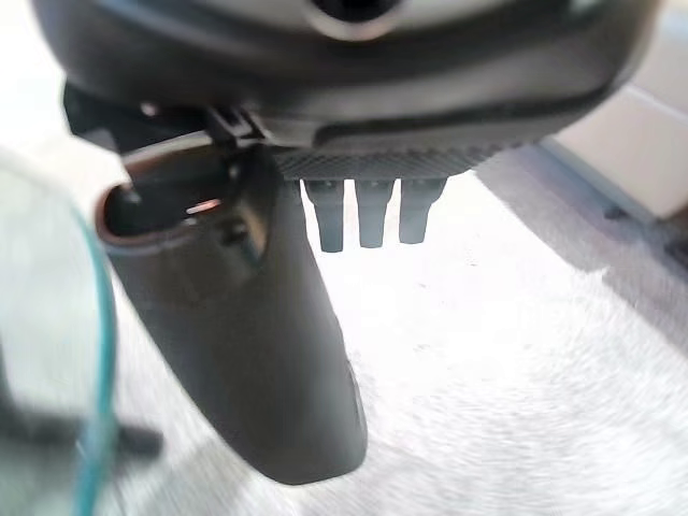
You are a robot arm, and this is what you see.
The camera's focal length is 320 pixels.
In this image, the depth of the spot at (x=618, y=320) is roughly 45.9 centimetres.
The distance from the camera to the spot at (x=400, y=458) is 38.7 centimetres.
Given the spot at (x=664, y=131) and the spot at (x=212, y=348), the farther one from the lens is the spot at (x=664, y=131).
In camera coordinates, the spot at (x=446, y=172) has a depth of 7.4 centimetres.
Taking depth into account, the spot at (x=400, y=458) and the spot at (x=502, y=105) are 42.4 centimetres apart.
Judging by eye, the spot at (x=502, y=105) is 5.2 centimetres from the camera.
